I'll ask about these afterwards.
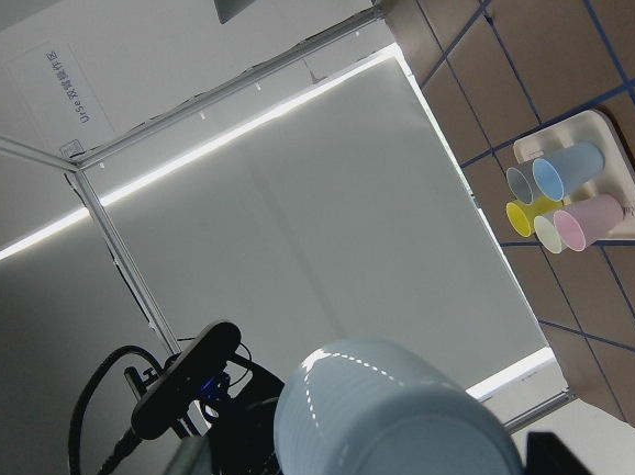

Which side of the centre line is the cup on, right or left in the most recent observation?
Right

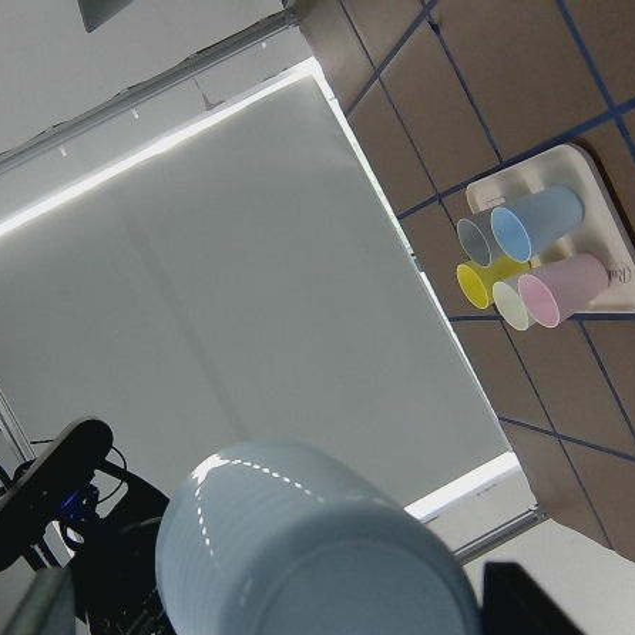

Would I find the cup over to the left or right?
Right

